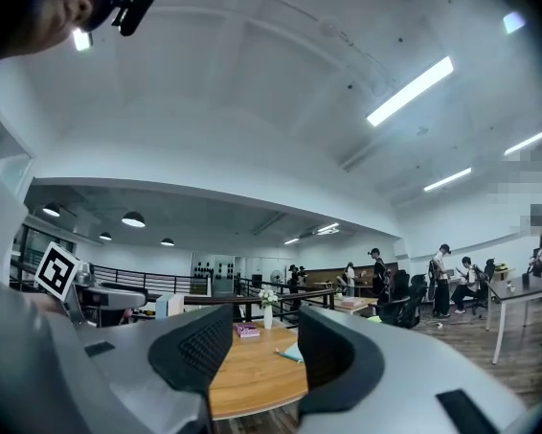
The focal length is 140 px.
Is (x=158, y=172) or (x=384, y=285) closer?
(x=158, y=172)

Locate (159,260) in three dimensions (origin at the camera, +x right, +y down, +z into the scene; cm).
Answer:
(-464.4, 167.8, 490.8)

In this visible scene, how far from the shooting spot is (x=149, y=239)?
465.2 centimetres

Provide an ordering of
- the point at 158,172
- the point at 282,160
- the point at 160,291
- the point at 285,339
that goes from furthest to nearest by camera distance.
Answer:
the point at 160,291 → the point at 282,160 → the point at 158,172 → the point at 285,339

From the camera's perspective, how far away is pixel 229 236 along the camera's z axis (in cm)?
602.8

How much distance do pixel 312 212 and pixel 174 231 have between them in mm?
5631

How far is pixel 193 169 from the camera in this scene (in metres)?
1.520

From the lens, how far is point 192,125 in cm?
173.6

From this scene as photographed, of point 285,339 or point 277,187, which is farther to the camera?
point 277,187

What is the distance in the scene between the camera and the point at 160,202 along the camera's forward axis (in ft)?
12.859

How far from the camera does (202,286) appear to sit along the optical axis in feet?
17.608

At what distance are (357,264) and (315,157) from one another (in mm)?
4095

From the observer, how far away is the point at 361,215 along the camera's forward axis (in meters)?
2.688

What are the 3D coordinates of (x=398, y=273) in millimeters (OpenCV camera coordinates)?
(3794, 1551, 3231)

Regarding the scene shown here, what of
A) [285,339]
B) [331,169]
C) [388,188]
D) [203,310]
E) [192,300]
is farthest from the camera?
[388,188]

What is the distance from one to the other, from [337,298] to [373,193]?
283.1 cm

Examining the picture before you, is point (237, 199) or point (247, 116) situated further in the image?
point (247, 116)

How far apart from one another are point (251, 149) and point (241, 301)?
1960mm

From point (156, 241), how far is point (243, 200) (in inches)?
207.23

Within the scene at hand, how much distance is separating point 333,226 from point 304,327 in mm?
5228

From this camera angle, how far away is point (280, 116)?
2140mm

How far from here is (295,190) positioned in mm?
2083

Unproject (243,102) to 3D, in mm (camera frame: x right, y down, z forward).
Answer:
(-402, -1747, 1922)
